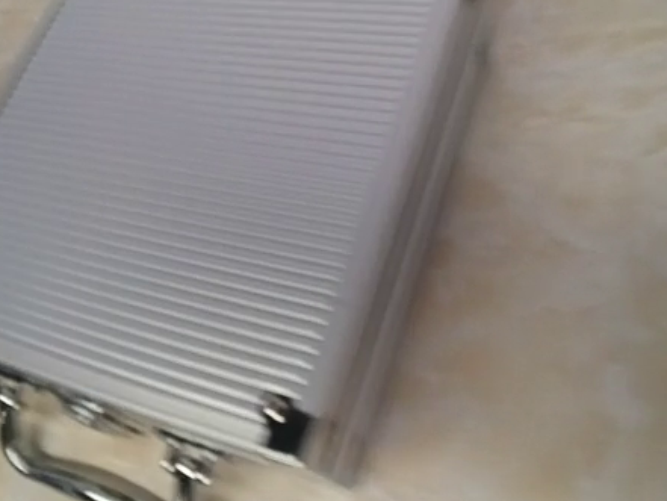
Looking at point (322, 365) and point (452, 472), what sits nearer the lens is point (322, 365).
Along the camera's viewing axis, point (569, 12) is 0.338 m out.
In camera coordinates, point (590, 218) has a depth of 0.296 m.
